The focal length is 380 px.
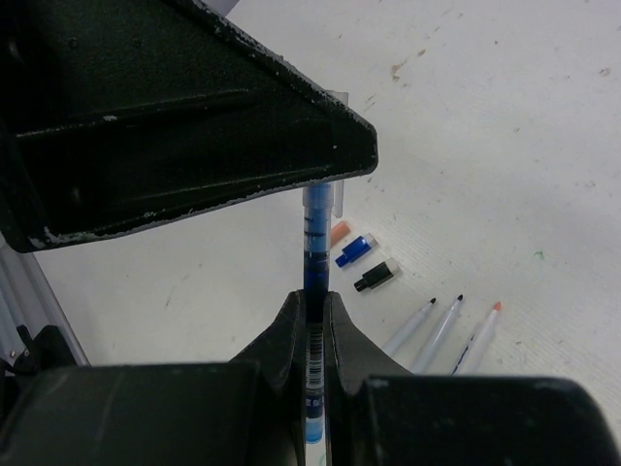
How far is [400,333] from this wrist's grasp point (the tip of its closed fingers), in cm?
17.9

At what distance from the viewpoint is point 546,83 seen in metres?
0.332

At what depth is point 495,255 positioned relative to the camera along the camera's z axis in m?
0.302

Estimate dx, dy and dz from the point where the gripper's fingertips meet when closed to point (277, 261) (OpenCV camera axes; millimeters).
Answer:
(-38, 4, 225)

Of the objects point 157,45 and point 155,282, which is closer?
point 157,45

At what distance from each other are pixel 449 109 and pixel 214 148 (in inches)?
12.75

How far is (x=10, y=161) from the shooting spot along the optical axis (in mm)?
72

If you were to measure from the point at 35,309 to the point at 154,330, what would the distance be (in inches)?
8.06

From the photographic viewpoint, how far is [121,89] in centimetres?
8.1

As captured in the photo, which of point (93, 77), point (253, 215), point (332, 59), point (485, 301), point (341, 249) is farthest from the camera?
point (332, 59)

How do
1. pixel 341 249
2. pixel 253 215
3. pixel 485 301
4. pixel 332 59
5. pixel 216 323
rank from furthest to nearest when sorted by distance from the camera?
1. pixel 332 59
2. pixel 253 215
3. pixel 216 323
4. pixel 341 249
5. pixel 485 301

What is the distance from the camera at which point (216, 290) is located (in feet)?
1.285

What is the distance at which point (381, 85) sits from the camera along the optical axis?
398mm

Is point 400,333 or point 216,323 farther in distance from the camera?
point 216,323

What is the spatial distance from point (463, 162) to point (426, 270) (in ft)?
0.338

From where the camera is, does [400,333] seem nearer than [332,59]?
Yes

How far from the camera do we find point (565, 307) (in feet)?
0.893

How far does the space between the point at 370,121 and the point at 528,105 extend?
14.3cm

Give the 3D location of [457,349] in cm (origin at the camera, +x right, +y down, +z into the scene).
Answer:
(10.6, 8.4, 29.0)

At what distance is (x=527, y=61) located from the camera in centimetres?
34.6

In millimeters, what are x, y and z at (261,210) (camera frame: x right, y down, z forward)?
(-60, -30, 404)

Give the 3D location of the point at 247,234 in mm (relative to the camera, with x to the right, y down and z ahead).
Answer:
(-74, -5, 400)

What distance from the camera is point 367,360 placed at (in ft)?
0.272

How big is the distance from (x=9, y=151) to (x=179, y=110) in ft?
0.108

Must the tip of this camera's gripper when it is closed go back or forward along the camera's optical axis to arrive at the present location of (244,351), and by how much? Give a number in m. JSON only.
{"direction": "back", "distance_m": 0.060}

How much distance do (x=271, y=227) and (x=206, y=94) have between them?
0.307 m

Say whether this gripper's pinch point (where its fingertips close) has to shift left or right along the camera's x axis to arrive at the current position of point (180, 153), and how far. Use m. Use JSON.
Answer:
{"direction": "left", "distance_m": 0.031}
